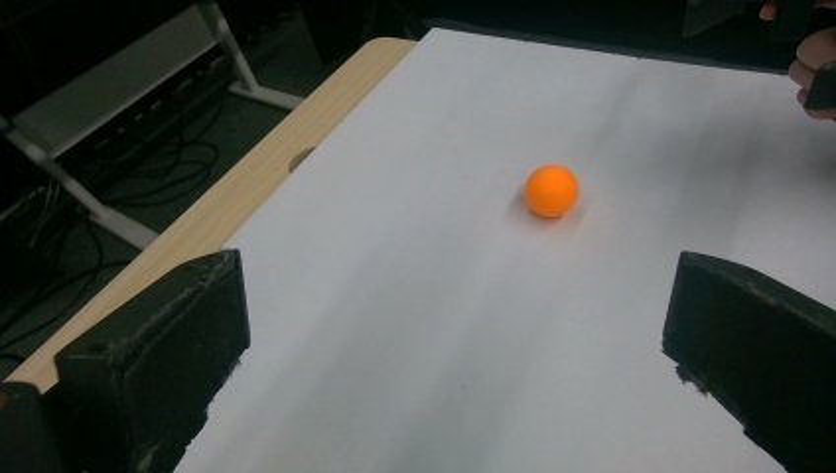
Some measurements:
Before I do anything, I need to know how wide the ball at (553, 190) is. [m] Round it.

0.04 metres

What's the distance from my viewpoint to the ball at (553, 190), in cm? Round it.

32 centimetres

